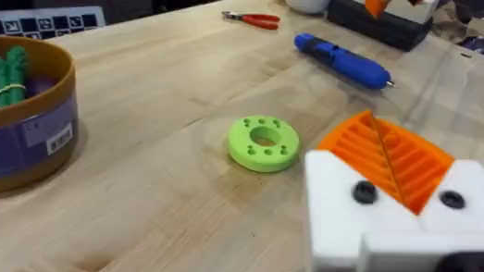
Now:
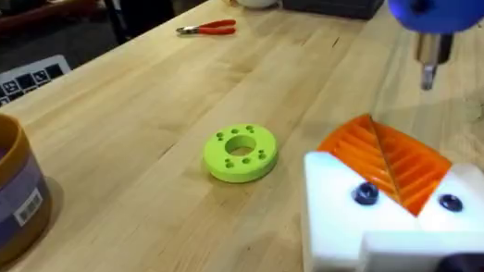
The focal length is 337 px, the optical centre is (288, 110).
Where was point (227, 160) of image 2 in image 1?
[249, 146]
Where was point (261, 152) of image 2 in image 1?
[283, 147]
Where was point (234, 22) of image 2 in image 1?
[278, 20]
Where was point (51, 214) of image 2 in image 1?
[73, 151]
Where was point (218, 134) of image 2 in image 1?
[246, 120]
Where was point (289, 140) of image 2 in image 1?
[311, 143]
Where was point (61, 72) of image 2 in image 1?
[96, 23]
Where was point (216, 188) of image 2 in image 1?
[233, 170]
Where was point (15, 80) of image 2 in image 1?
[50, 19]
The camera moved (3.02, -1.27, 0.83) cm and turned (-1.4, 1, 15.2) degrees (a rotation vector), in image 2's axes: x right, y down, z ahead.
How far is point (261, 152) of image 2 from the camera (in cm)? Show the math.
In image 1: (283, 147)
Lens distortion: small
Without the rotation = (283, 147) rotated by (1.4, -1, -15.2) degrees = (286, 140)
Parallax in x = 286 - 261 = 25 px
Pixels from centre = 286 - 288 = -2 px
Depth = (focal length * move right - pixels from centre * move ahead) / parallax = (337 * 3.02 - (-2) * 0.83) / 25 = (1017.74 - (-1.66)) / 25 = 1019.4 / 25 = 40.8 cm
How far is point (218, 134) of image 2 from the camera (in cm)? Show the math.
In image 1: (246, 120)
Lens distortion: small
Without the rotation = (246, 120) rotated by (1.4, -1, -15.2) degrees = (243, 123)
Parallax in x = 243 - 218 = 25 px
Pixels from centre = 243 - 288 = -45 px
Depth = (focal length * move right - pixels from centre * move ahead) / parallax = (337 * 3.02 - (-45) * 0.83) / 25 = (1017.74 - (-37.35)) / 25 = 1055.09 / 25 = 42.2 cm
